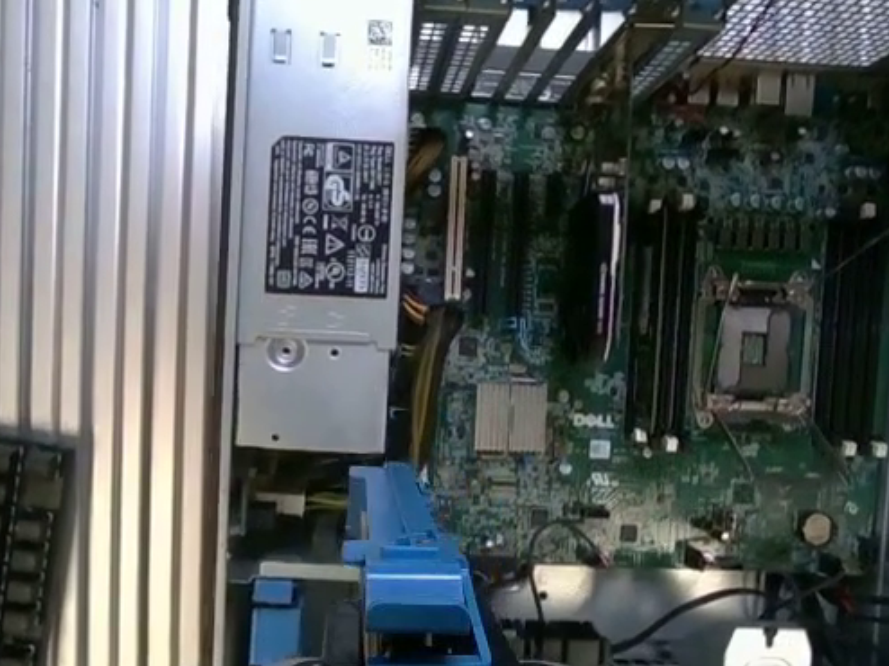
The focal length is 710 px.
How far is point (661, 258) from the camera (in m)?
0.426
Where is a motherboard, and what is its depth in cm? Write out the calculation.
Pixel: (668, 274)
Endpoints: (655, 105), (655, 566)
Size in pixels = 566 − 105 = 461 px
True size ≈ 29.1 cm
Depth = focal length × true size ÷ size in pixels = 710 × 29.1 ÷ 461 = 44.8 cm
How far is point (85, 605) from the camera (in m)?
0.469
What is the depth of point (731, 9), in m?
0.332
